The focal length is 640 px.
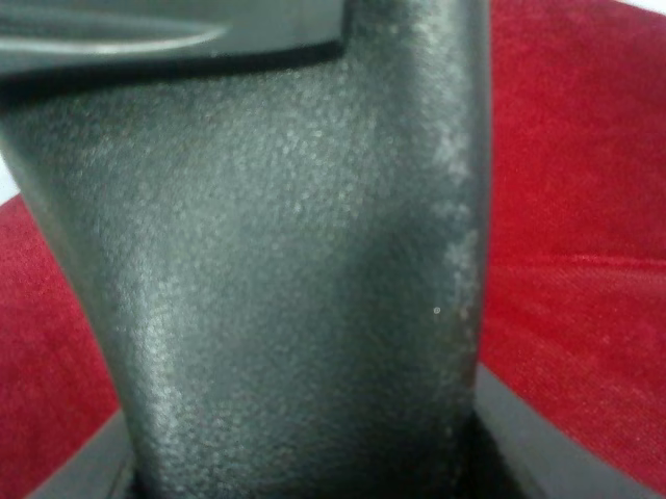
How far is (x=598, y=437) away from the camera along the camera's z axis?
31.3cm

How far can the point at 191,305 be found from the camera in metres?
0.08

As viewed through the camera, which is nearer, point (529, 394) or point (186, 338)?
point (186, 338)

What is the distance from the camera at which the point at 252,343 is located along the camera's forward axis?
8.4 centimetres

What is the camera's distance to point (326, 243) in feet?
0.27

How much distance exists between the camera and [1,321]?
46.1cm

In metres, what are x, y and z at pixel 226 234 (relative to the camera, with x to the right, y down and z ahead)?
(-0.014, -0.004, 0.081)

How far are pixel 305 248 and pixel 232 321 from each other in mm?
14

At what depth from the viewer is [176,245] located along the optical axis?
3.17 inches

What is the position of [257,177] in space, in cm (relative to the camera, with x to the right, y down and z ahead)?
(-1.0, -1.1, 8.0)

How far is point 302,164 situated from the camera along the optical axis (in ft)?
0.26

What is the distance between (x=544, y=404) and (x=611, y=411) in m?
0.03

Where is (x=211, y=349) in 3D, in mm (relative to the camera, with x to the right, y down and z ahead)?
(-17, 11, 84)

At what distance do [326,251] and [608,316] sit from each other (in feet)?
1.01

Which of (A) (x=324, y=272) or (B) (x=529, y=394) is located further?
(B) (x=529, y=394)

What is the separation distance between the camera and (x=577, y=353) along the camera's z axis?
342 mm

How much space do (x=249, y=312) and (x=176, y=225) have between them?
0.01 metres

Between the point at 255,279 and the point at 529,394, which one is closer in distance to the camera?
the point at 255,279

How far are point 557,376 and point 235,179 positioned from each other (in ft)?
0.97

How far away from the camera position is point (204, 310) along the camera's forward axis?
3.24 inches
